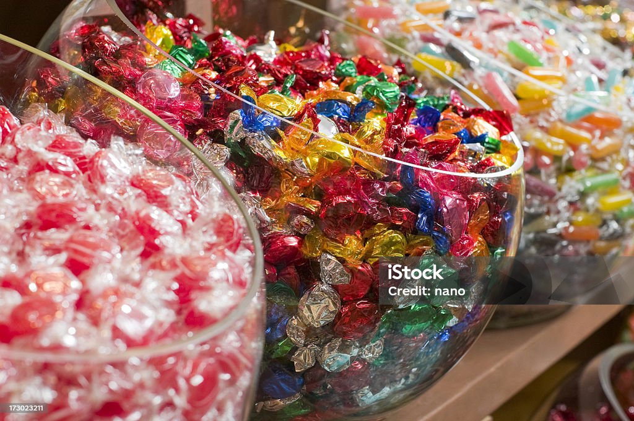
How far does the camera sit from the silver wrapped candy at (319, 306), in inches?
19.2 in

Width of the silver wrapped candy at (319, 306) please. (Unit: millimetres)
22 mm

